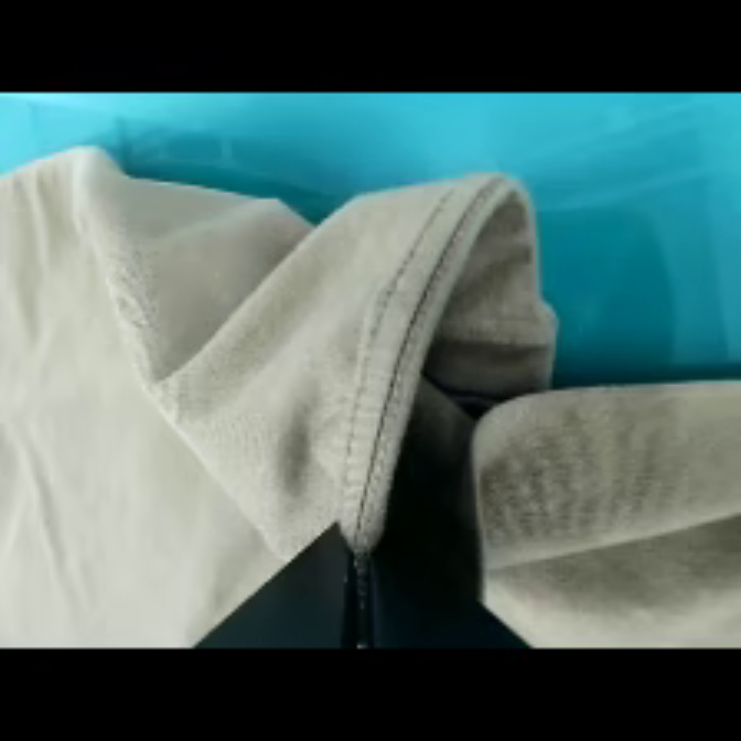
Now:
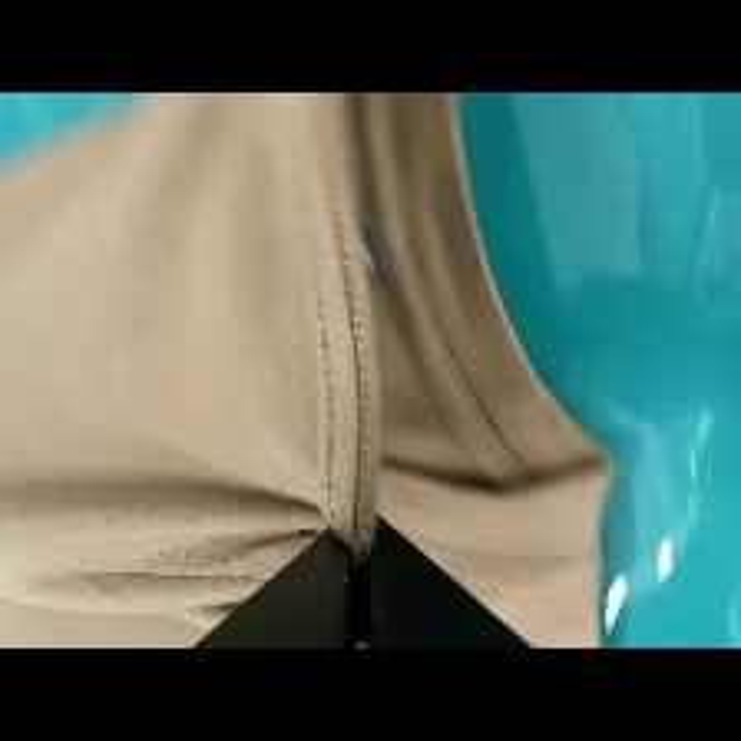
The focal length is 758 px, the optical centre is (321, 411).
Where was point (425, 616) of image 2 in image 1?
on the gripper
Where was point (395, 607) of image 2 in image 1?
on the gripper
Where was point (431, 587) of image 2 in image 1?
on the gripper
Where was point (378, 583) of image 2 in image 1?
on the gripper
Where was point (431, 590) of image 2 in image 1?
on the gripper
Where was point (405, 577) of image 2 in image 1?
on the gripper
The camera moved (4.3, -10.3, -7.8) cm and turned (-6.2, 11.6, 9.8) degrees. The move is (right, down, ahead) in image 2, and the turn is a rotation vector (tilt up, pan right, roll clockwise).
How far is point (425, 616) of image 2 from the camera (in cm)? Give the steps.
Same point in image 1: it moves with the camera, so can't triangulate
Depth ≈ 11.4 cm
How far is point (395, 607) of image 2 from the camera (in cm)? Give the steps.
Same point in image 1: it moves with the camera, so can't triangulate
Depth ≈ 11.9 cm
